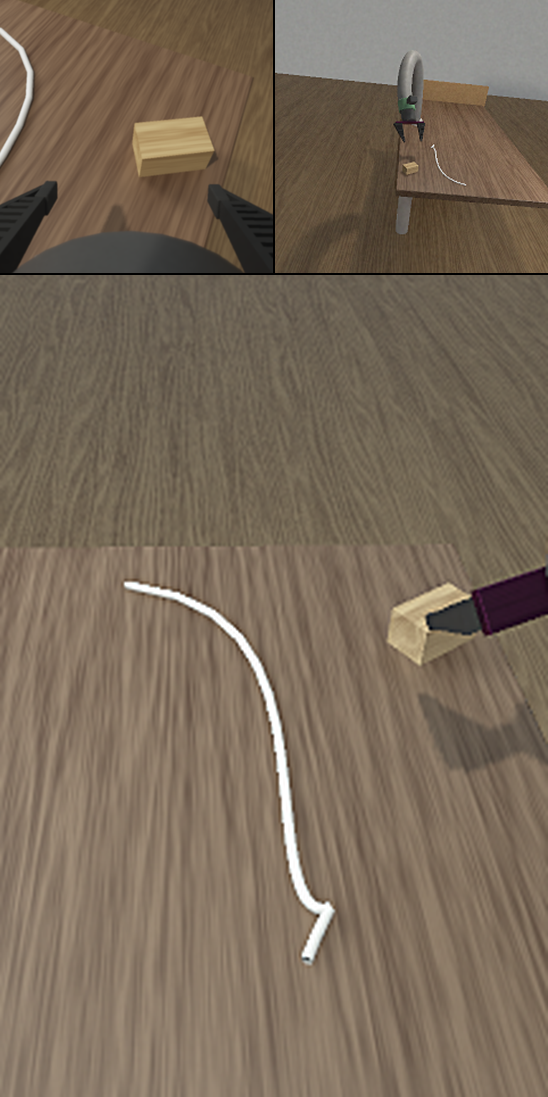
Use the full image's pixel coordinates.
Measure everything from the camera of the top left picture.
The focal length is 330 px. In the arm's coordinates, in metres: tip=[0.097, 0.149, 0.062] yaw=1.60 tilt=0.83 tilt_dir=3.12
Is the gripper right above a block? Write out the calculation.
Block: pixel (171, 146)
Where the gripper would land, going straight down: (124, 248)
Gap right in the picture ≈ 0.032 m
Gap up in the picture ≈ 0.067 m
Picture right, in the arm's axes = (cos(yaw), sin(yaw)) = (cos(1.60), sin(1.60)) = (-0.029, 1.000)
Picture up, in the arm's axes = (-sin(yaw), cos(yaw)) = (-1.000, -0.029)
Move = gap right · picture right + gap up · picture up = 0.032 · (-0.029, 1.000) + 0.067 · (-1.000, -0.029) = (-0.068, 0.030) m
Goal = tip + move = (0.097, 0.149) + (-0.068, 0.030) = (0.029, 0.179) m
Length of the move = √((-0.068)² + 0.030²) = 0.074 m
Lined up (within 0.02 m)? 0.074 ≥ 0.02, so no
